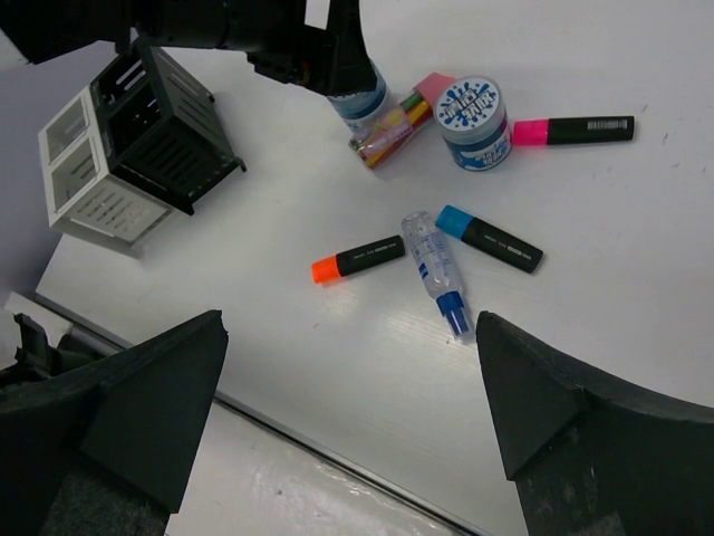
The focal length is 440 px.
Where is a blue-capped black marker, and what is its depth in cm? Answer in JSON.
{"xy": [476, 233], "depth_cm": 41.5}
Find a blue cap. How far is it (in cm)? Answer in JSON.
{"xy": [452, 220], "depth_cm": 42.8}
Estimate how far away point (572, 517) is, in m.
0.08
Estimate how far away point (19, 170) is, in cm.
71.3
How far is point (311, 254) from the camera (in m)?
0.51
